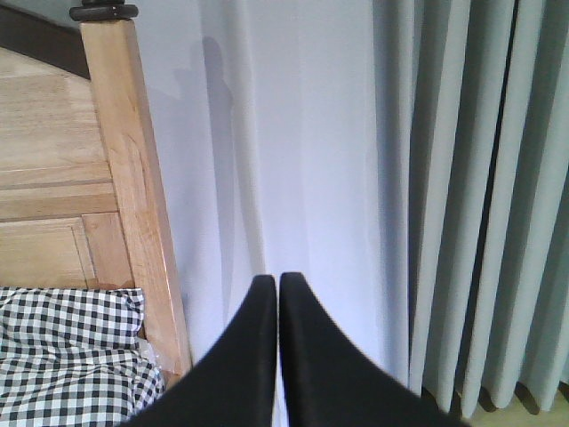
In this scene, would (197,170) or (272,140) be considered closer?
(272,140)

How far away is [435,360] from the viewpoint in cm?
112.1

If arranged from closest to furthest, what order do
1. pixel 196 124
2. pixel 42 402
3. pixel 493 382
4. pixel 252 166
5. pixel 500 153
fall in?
pixel 42 402 → pixel 252 166 → pixel 196 124 → pixel 500 153 → pixel 493 382

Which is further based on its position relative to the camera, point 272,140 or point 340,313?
point 340,313

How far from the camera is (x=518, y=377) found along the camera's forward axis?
47.13 inches

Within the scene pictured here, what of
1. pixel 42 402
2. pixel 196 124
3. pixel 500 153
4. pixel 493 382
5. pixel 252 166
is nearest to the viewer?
pixel 42 402

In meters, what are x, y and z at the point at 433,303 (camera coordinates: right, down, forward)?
(0.376, 0.263, 1.062)

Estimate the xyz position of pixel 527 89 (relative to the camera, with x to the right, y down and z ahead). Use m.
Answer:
(0.477, -0.198, 0.846)

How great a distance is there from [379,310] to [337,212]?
0.714 ft

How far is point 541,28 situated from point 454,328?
2.197 feet

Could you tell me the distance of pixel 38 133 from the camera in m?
0.676

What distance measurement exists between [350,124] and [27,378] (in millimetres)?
640

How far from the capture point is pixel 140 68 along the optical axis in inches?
26.25

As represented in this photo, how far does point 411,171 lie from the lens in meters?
0.930

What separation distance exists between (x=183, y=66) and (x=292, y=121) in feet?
0.694

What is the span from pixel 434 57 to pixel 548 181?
360 mm

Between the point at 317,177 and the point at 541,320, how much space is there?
723 mm

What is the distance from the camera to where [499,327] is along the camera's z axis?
1.085 metres

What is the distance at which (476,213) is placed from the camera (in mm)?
930

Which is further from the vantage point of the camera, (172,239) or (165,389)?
(172,239)

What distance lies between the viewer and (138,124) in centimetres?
66.7

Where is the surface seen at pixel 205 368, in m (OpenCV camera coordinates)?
(-0.012, 0.030, 0.075)

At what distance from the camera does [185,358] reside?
2.764 feet
